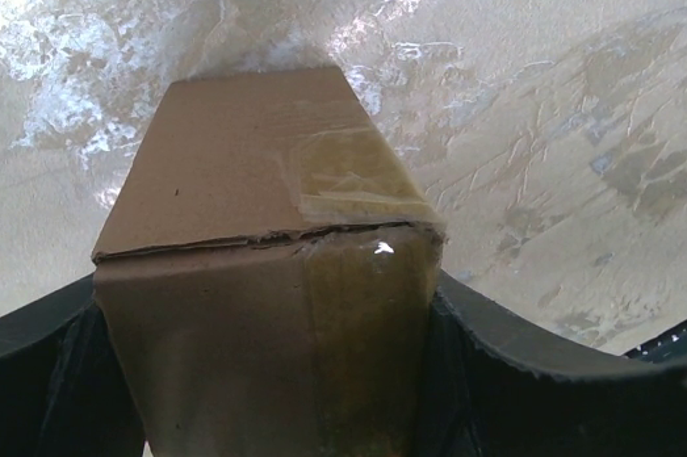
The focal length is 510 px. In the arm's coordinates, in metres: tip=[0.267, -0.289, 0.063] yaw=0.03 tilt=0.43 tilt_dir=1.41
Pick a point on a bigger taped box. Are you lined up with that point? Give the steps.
Bigger taped box: at (267, 252)
Where the gripper would land: (280, 242)
Offset right in the image ≈ -0.004 m
Offset up in the image ≈ 0.031 m
Image right, in the arm's axes = (cos(yaw), sin(yaw)) = (cos(0.03), sin(0.03)) = (1.000, 0.030)
Image up, in the arm's axes = (-sin(yaw), cos(yaw)) = (-0.030, 1.000)
Move = offset right × image right + offset up × image up = -0.004 × (1.000, 0.030) + 0.031 × (-0.030, 1.000) = (-0.005, 0.031) m
Goal = tip + move = (0.267, -0.289) + (-0.005, 0.031) = (0.262, -0.258) m
Length of the move = √((-0.005)² + 0.031²) = 0.031 m
Lined up (within 0.02 m)? 0.031 ≥ 0.02, so no
